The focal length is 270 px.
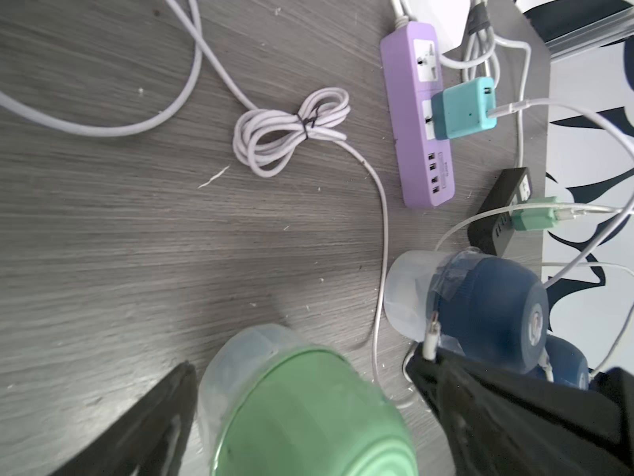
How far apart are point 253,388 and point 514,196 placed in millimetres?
434

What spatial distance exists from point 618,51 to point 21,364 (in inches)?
36.33

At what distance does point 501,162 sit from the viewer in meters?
0.430

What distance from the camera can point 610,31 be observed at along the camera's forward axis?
20.31 inches

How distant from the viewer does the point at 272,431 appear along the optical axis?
0.103m

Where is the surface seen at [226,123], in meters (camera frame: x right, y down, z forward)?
(-0.058, -0.069, 0.169)

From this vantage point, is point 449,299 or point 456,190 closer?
point 449,299

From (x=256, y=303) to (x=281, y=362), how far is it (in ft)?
0.213

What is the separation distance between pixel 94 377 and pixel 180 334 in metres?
0.043

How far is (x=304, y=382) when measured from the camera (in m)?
0.119

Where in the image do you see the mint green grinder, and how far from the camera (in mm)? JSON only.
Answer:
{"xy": [314, 415], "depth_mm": 104}

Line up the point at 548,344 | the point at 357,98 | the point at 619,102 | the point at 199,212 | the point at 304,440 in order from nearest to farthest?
the point at 304,440
the point at 199,212
the point at 357,98
the point at 548,344
the point at 619,102

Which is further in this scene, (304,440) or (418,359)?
(418,359)

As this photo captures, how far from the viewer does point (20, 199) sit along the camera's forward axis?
116 millimetres

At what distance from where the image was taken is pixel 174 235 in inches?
6.10

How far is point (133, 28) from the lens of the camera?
13.6cm

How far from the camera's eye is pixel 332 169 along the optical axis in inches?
8.84

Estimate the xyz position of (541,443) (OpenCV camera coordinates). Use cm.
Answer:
(5.2, 4.4, 6.4)
